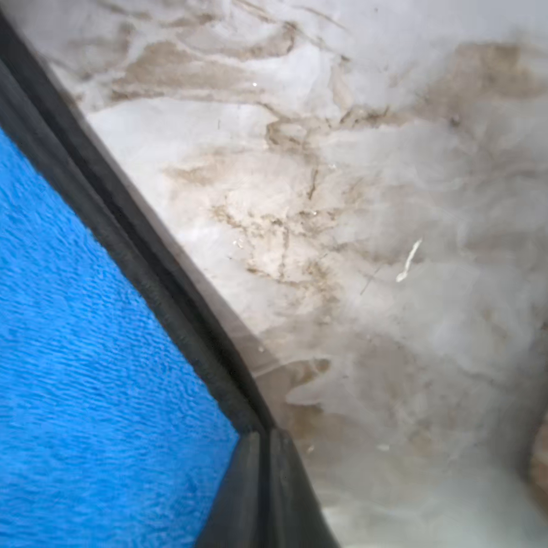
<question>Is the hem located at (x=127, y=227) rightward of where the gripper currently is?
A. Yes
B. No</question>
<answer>B</answer>
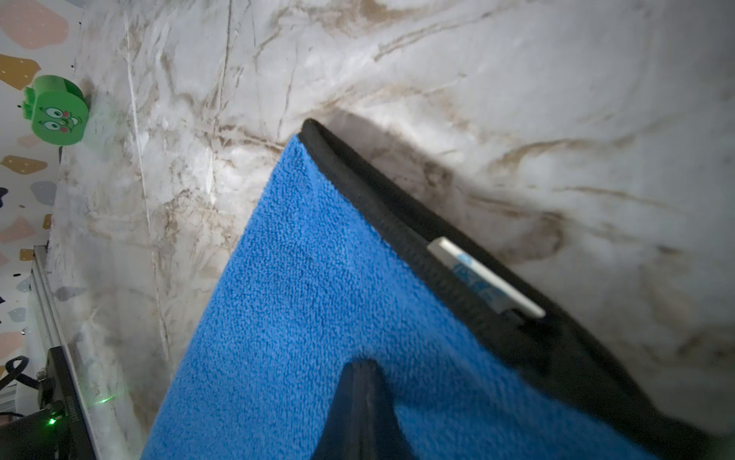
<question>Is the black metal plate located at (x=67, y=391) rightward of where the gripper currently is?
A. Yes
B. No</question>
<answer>B</answer>
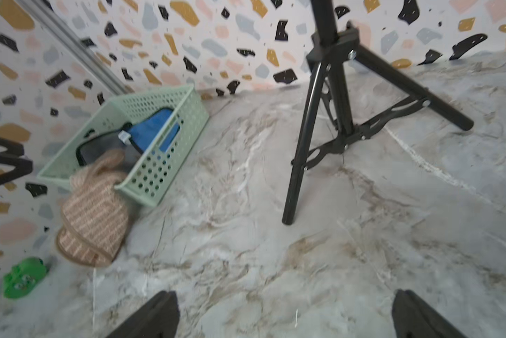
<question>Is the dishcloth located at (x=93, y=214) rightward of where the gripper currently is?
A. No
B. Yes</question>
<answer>A</answer>
